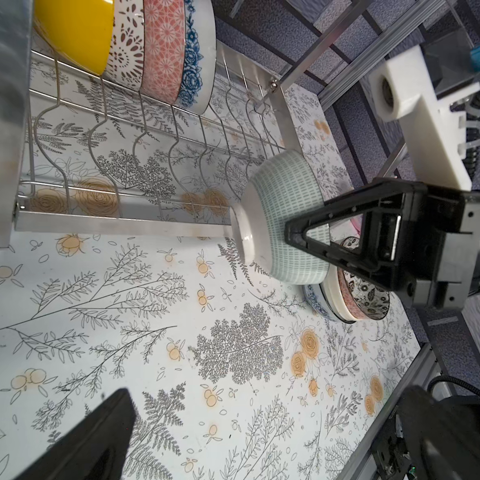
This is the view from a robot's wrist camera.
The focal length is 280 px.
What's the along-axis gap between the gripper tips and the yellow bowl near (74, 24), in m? approx. 0.211 metres
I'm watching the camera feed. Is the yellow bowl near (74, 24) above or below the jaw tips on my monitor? above
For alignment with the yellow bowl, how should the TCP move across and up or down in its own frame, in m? 0.154 metres left, then 0.136 metres up
